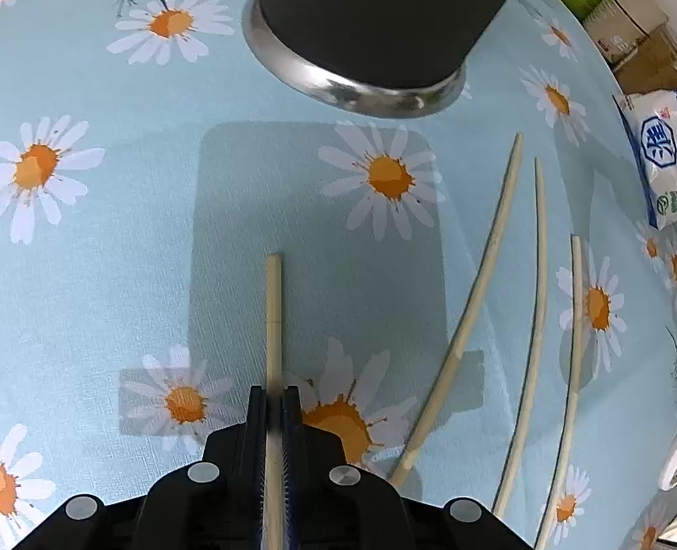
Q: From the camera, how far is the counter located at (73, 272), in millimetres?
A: Approx. 118 millimetres
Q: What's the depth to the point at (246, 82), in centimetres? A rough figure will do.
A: Approx. 15 centimetres
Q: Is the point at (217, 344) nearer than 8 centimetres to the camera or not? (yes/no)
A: No
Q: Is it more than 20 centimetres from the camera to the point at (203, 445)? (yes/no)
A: No
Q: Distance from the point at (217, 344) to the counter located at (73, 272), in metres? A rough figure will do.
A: Approx. 0.06 metres
